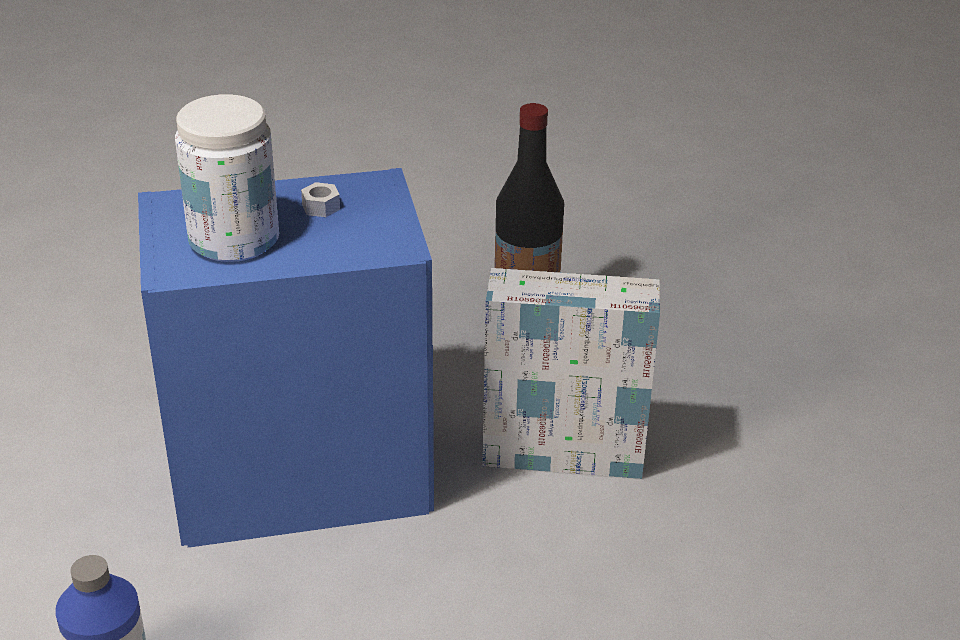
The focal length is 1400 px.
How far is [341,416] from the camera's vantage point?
132.6cm

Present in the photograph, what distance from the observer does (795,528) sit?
141.5cm

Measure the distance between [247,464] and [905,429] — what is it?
719mm

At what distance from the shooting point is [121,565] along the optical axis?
1.36 meters

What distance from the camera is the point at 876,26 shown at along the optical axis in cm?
239.5

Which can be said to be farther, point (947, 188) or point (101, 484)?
point (947, 188)

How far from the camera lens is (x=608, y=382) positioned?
140.0 cm

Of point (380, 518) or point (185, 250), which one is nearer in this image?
point (185, 250)

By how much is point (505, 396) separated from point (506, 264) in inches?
8.13

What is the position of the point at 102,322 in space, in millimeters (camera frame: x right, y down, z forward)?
(-452, 3, 1682)

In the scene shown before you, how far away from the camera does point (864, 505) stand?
144.4cm

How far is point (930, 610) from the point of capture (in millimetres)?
1329

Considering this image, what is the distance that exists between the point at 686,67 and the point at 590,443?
3.259ft

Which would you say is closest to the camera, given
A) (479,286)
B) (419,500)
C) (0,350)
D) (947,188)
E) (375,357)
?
(375,357)

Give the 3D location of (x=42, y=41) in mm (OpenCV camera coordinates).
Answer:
(-719, -457, 2305)

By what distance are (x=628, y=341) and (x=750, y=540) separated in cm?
23.8

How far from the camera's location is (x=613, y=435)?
1.44 m
